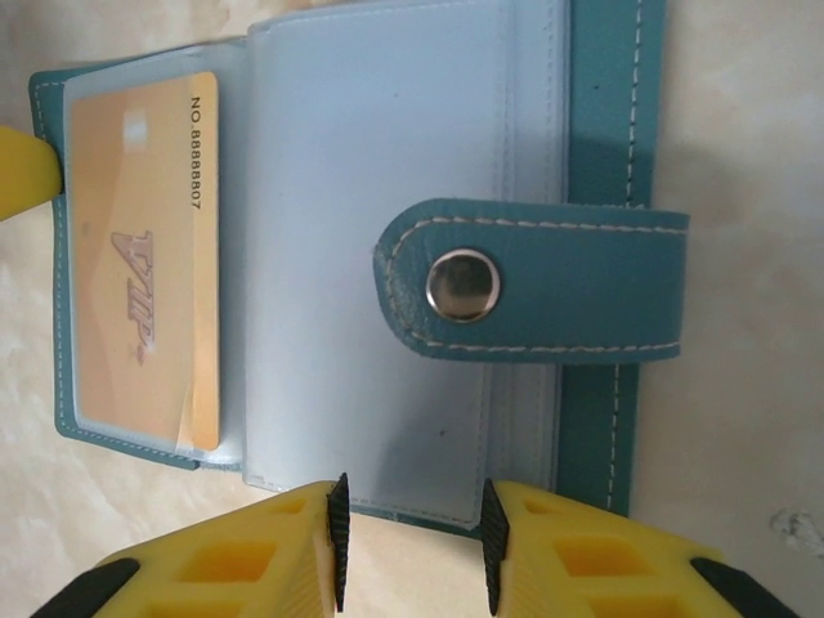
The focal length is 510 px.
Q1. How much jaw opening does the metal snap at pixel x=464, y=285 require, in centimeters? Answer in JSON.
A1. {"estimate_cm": 1.0}

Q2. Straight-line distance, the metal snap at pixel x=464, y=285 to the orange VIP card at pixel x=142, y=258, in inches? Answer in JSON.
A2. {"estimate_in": 3.5}

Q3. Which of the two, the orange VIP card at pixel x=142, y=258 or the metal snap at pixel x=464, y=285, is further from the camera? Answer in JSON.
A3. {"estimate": "orange VIP card"}

